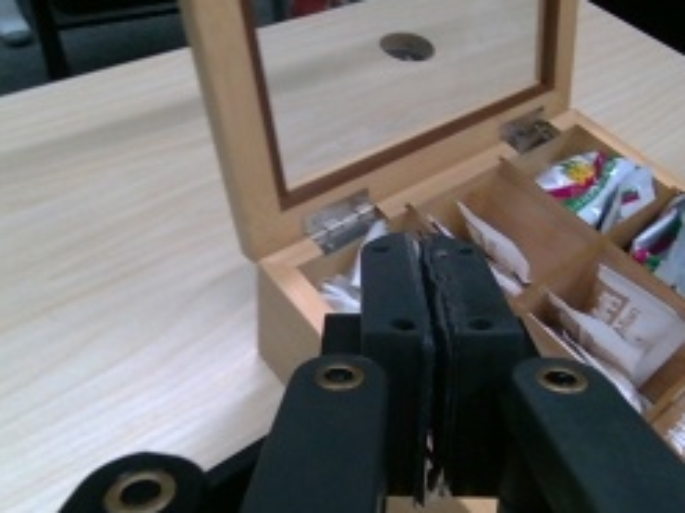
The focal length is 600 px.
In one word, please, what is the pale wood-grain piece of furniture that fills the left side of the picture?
Table
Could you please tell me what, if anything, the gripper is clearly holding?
Nothing that can be clearly seen.
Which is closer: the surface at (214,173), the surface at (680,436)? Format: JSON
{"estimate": "surface at (680,436)"}
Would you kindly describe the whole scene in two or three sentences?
A black two-fingered gripper reaches in from the bottom of the picture toward an open wooden box with a see-through panel in its lid. The box is split into compartments holding small packets, some whitish and some shiny with colourful prints. It sits on a pale wood-grain table.
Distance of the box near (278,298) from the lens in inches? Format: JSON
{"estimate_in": 10.4}
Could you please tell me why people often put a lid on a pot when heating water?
A lid keeps heat in, so the water warms up faster.
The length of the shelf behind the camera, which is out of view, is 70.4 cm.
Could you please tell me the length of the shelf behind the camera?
70.4 cm
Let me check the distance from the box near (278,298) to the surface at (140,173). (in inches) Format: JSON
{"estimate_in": 7.5}
